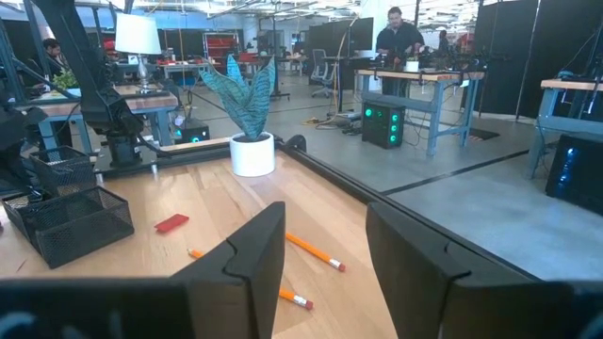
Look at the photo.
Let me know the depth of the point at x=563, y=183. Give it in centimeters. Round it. 248 cm or so.
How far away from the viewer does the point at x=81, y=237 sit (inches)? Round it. Roughly 16 in from the viewpoint.
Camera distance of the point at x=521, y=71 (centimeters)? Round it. Roughly 405 cm.
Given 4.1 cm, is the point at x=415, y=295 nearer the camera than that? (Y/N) N
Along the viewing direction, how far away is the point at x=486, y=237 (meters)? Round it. Somewhere near 1.95 m.
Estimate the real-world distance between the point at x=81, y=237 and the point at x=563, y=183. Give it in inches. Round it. They're about 126 in apart.
